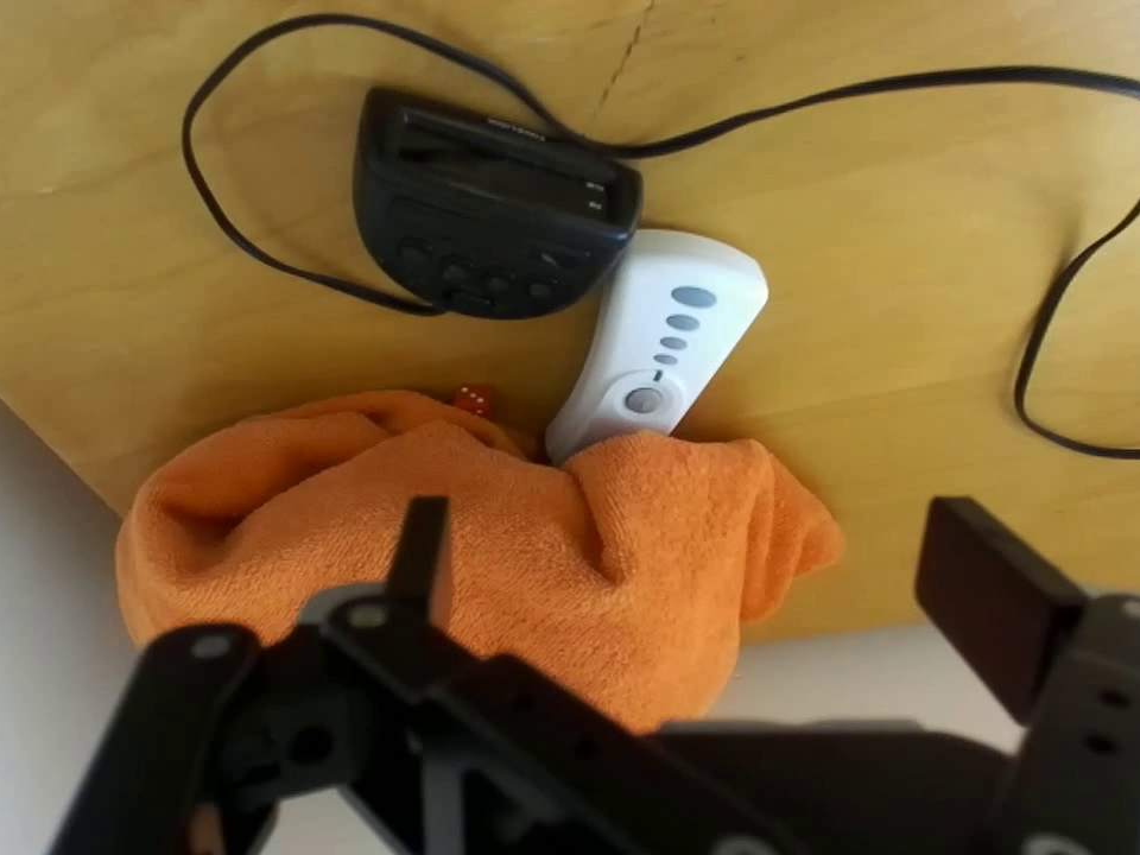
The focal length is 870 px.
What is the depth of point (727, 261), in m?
0.32
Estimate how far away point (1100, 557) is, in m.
0.50
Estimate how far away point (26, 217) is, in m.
0.33
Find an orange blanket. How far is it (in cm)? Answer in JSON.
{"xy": [568, 557], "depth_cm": 30.8}
